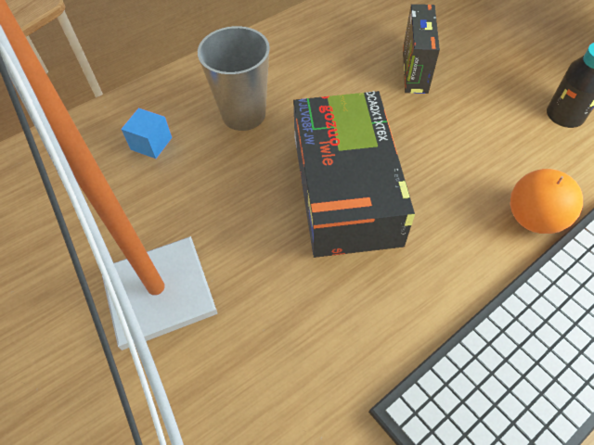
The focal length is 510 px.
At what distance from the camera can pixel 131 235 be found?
1.346 ft

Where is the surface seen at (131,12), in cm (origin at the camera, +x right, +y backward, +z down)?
(-72.4, -222.8, -91.9)

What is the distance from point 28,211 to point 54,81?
1667 mm

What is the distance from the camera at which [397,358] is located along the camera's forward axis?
18.65 inches

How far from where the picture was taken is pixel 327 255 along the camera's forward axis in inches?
20.89

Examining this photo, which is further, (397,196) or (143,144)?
(143,144)

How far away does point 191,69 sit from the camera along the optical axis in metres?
0.691

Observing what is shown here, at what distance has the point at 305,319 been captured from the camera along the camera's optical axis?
0.496 m

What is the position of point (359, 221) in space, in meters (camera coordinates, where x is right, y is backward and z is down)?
(0.059, -0.481, -0.001)

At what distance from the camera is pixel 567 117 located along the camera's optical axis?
0.608m

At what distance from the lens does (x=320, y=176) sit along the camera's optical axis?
19.96 inches

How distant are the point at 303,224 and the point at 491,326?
213 millimetres

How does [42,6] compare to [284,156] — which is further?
[42,6]

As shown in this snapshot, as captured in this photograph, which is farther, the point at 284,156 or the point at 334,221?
the point at 284,156

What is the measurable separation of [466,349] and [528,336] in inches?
2.36

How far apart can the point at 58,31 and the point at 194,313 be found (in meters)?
2.117

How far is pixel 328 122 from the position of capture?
54.5 centimetres

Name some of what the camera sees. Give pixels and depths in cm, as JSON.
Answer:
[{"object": "block", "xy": [147, 133], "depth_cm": 58.2}, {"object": "box", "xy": [351, 175], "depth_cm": 50.7}, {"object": "cup", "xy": [238, 87], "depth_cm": 55.8}]
